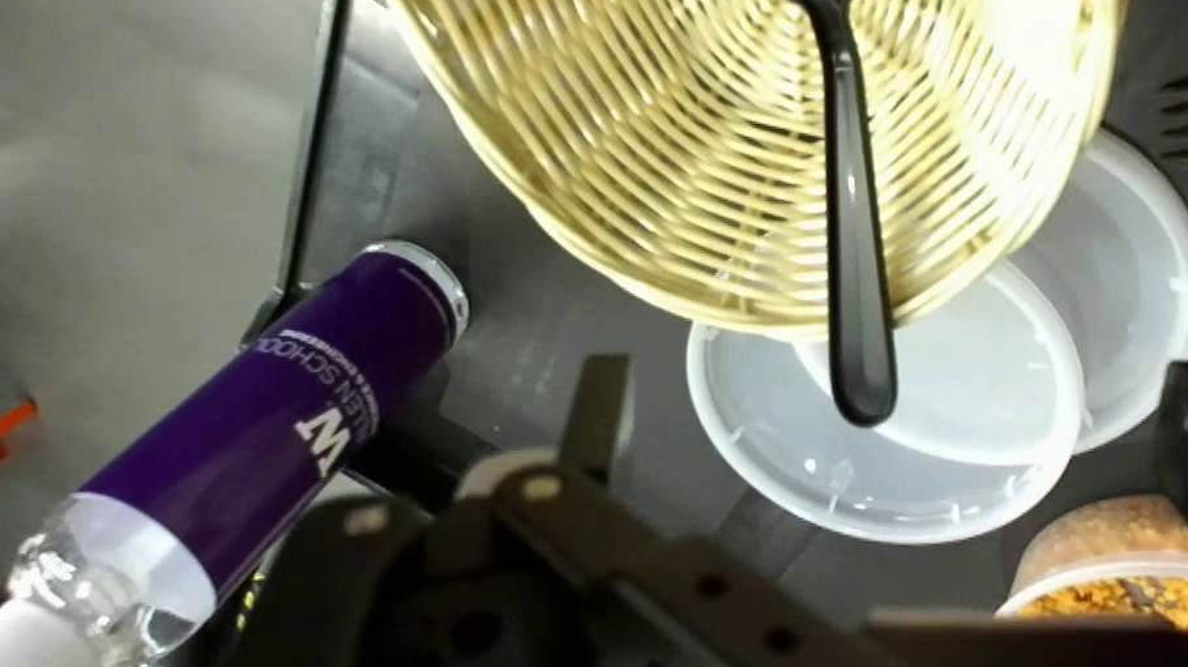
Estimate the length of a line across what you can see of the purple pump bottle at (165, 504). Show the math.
True size: about 4.7 cm
Opposite edges: (123, 454), (236, 589)
Apparent size = sqrt((236 - 123)^2 + (589 - 454)^2) = 176 px
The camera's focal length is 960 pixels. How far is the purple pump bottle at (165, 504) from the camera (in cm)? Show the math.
Depth = focal length * true size / apparent size = 960 * 4.7 / 176 = 25.6 cm
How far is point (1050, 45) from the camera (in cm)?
19.6
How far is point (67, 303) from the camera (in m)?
1.86
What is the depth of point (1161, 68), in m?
0.23
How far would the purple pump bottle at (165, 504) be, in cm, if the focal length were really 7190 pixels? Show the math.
Depth = focal length * true size / apparent size = 7190 * 4.7 / 176 = 192.0 cm
